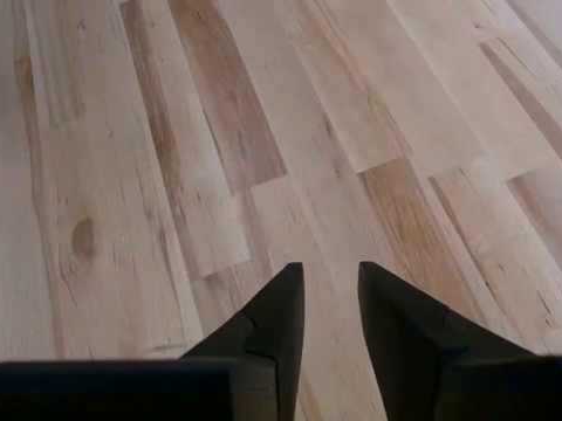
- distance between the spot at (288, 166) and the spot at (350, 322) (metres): 0.118
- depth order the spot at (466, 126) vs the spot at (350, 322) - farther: spot at (466, 126)
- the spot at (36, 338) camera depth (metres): 0.259
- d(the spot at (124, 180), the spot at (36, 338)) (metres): 0.122
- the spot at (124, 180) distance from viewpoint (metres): 0.295
